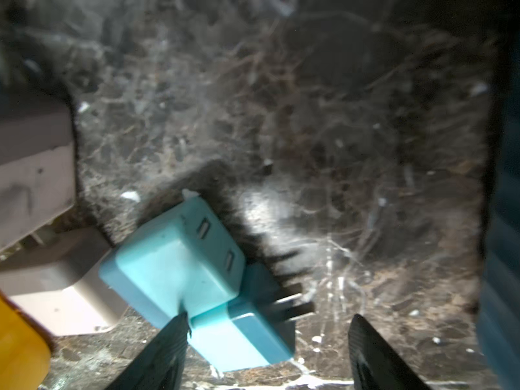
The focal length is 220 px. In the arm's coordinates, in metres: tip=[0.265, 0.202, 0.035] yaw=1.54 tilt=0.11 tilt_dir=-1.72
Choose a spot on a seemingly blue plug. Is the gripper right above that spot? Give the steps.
Seemingly blue plug: pixel (241, 335)
Going straight down, the gripper lands at: (267, 323)
Gap right in the picture ≈ -0.011 m
Gap up in the picture ≈ -0.003 m
Picture right, in the arm's axes = (cos(yaw), sin(yaw)) = (cos(1.54), sin(1.54)) = (0.031, 1.000)
Picture up, in the arm's axes = (-sin(yaw), cos(yaw)) = (-1.000, 0.031)
Move = gap right × picture right + gap up × picture up = -0.011 × (0.031, 1.000) + (-0.003) × (-1.000, 0.031) = (0.003, -0.011) m
New position = tip + move = (0.265, 0.202) + (0.003, -0.011) = (0.268, 0.191) m
Length of the move = √(0.003² + (-0.011)²) = 0.011 m
Lined up (within 0.02 m)? 0.011 < 0.02, so yes
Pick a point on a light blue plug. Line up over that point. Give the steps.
Light blue plug: pixel (175, 268)
Going straight down, the gripper lands at: (267, 323)
Gap right in the picture ≈ -0.035 m
Gap up in the picture ≈ 0.030 m
Picture right, in the arm's axes = (cos(yaw), sin(yaw)) = (cos(1.54), sin(1.54)) = (0.031, 1.000)
Picture up, in the arm's axes = (-sin(yaw), cos(yaw)) = (-1.000, 0.031)
Move = gap right × picture right + gap up × picture up = -0.035 × (0.031, 1.000) + 0.030 × (-1.000, 0.031) = (-0.031, -0.034) m
New position = tip + move = (0.265, 0.202) + (-0.031, -0.034) = (0.234, 0.168) m
Length of the move = √((-0.031)² + (-0.034)²) = 0.046 m
Already lined up (within 0.02 m)? 0.046 ≥ 0.02, so no
